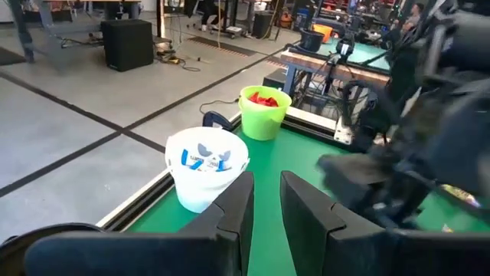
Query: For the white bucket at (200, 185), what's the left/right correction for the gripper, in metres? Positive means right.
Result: -0.089
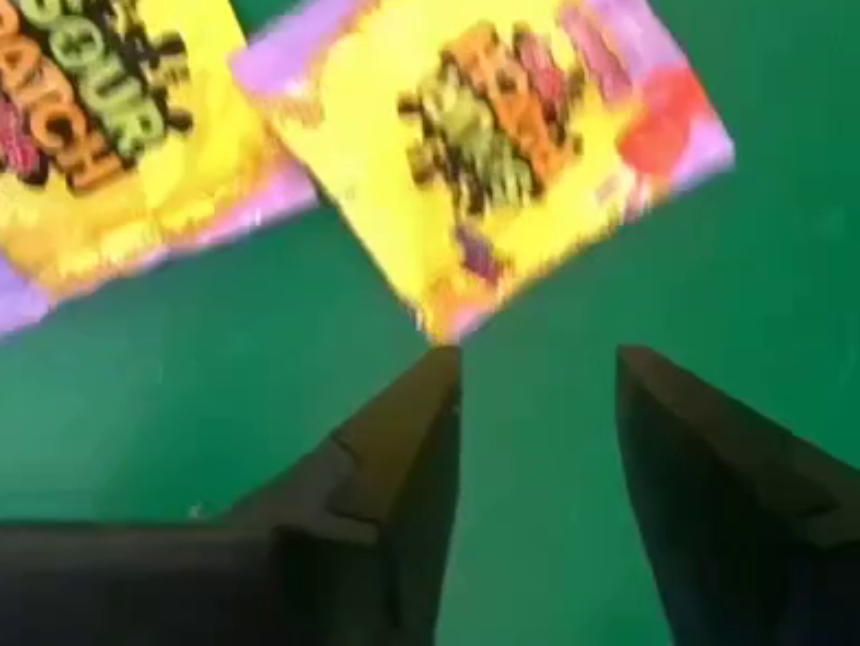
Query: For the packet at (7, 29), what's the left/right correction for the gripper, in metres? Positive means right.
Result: -0.097
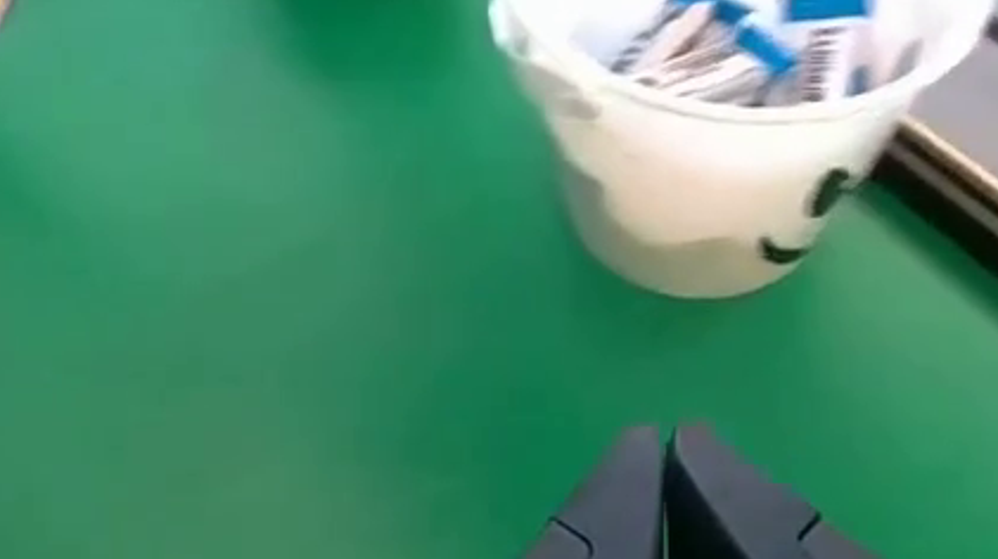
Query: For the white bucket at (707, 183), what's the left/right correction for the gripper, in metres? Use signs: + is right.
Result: +0.022
